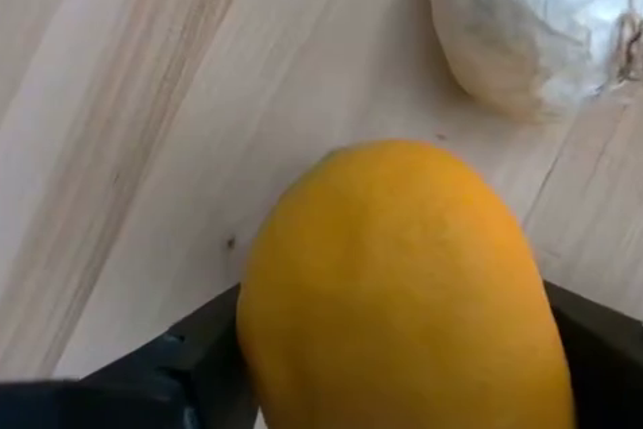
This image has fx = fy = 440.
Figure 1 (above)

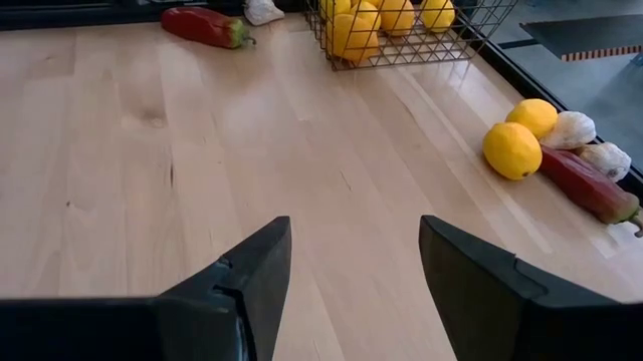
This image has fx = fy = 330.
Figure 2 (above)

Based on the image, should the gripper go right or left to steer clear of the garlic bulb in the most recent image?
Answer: Left.
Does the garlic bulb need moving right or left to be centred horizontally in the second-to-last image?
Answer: Left.
